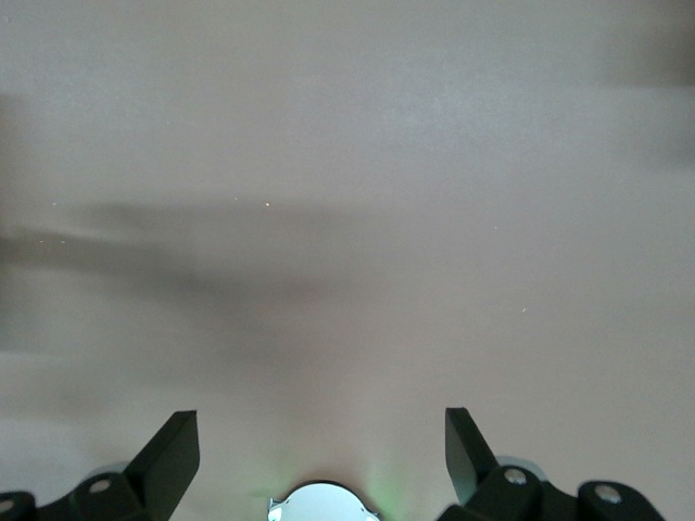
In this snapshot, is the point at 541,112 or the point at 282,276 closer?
the point at 541,112

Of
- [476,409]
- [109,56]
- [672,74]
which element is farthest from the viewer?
[476,409]

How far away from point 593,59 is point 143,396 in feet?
2.627

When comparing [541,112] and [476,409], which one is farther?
[476,409]

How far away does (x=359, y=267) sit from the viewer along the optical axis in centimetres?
59.5

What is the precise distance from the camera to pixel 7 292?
2.101ft

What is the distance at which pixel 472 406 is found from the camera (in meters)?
0.640

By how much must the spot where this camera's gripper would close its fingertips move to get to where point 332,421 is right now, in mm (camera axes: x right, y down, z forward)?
(-17, 192, 499)

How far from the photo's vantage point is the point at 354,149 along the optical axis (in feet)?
1.817

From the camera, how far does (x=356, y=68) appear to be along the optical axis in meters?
0.528

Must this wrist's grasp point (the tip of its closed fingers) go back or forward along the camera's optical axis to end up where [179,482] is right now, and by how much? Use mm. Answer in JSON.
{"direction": "back", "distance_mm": 31}

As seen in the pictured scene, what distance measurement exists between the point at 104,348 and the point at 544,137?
71.1 cm

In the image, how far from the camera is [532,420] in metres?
0.640

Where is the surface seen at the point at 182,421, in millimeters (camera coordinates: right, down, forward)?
(-55, 52, 137)

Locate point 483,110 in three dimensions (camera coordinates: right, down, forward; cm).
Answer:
(17.0, -19.3, 53.1)

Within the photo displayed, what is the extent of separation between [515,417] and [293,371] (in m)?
0.347

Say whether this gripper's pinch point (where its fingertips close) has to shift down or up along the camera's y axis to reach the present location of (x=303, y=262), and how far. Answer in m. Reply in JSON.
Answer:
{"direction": "up", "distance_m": 0.060}

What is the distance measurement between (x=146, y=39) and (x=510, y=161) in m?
0.496

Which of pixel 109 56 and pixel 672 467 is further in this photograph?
pixel 672 467

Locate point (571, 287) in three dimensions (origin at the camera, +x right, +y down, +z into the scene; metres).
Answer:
(0.309, 0.035, 0.582)

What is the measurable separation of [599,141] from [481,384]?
0.373m

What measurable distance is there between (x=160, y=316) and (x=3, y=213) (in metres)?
0.268

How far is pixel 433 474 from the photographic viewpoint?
677 millimetres

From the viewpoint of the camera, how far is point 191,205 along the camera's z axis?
1.927ft

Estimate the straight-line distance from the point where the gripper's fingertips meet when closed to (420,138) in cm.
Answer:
45.2

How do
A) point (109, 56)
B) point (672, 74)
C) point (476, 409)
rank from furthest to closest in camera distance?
point (476, 409), point (109, 56), point (672, 74)

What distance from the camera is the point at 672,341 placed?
0.593 metres
